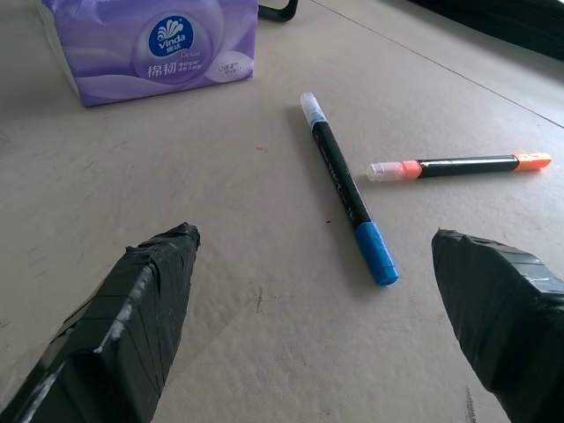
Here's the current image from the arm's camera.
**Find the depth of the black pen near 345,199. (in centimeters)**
Estimated at 18.3 centimeters.

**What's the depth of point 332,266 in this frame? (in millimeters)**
Estimated at 159 millimeters.

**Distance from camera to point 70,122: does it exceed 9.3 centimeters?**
Yes

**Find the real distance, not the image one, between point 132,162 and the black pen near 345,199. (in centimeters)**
About 11.2 centimeters apart.

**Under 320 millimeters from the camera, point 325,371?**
Yes

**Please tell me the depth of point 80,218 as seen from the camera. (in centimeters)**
Somewhere near 15.2 centimeters.

